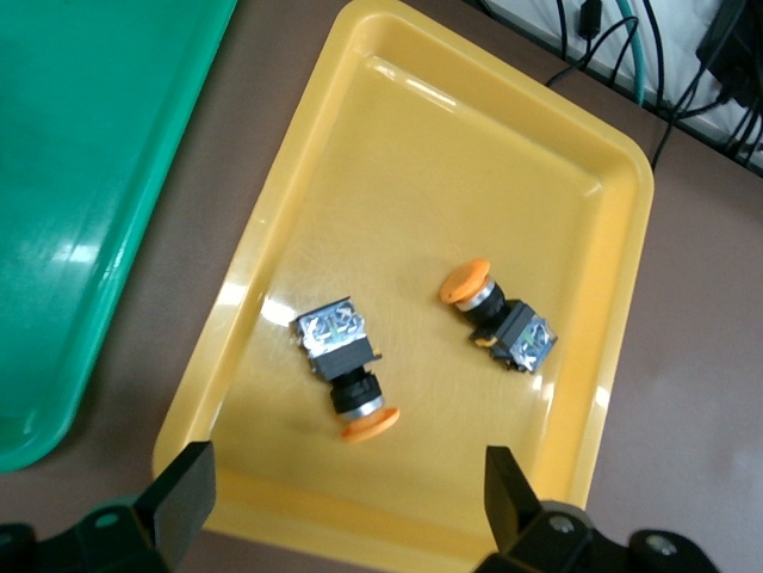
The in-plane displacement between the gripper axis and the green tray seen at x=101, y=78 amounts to 5.9 inches to the left and 6.6 inches up.
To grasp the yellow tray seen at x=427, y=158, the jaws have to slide right.
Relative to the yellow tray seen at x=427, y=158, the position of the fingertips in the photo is lower.
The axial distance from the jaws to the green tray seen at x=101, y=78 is 4.7 inches.
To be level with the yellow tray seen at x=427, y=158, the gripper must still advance 7.0 inches.
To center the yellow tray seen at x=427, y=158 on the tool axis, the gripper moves 1.7 inches to the right and 5.2 inches up.
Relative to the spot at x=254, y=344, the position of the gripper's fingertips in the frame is lower.
